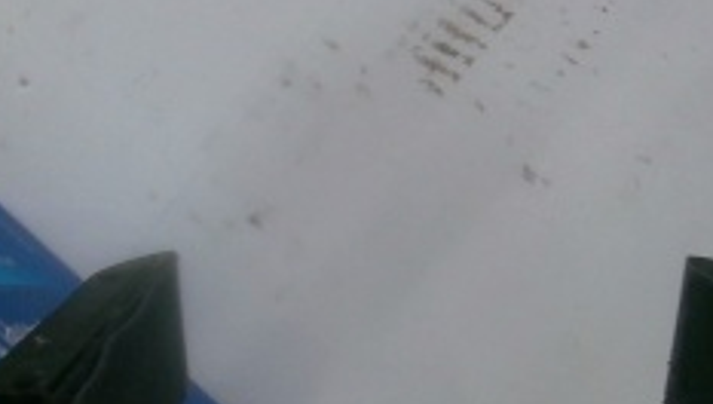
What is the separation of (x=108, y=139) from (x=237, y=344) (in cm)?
13.4

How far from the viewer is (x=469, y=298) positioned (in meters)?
0.338

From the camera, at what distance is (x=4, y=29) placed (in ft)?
1.263

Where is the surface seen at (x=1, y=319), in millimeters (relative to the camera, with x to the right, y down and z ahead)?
(-127, 42, 236)

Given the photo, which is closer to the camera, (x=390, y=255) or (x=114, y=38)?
(x=390, y=255)

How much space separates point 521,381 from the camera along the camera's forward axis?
0.330 metres

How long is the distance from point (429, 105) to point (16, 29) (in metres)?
0.238

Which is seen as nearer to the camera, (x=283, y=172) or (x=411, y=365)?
(x=411, y=365)

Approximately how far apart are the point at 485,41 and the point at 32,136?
254 millimetres

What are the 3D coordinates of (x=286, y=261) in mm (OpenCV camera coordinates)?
(-37, 32, 349)

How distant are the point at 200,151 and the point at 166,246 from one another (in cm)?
5.4

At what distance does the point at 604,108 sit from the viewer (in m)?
0.349

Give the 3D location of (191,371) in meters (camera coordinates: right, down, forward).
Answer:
(-0.086, 0.089, 0.343)

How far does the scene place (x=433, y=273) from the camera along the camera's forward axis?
0.342 metres

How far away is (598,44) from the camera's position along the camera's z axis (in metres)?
0.355

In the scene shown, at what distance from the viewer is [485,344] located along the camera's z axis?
13.16 inches

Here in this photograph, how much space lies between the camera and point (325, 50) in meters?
0.367

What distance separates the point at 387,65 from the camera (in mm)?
363

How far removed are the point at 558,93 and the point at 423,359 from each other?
0.156 meters

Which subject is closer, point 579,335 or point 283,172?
point 579,335

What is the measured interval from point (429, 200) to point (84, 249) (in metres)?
0.188
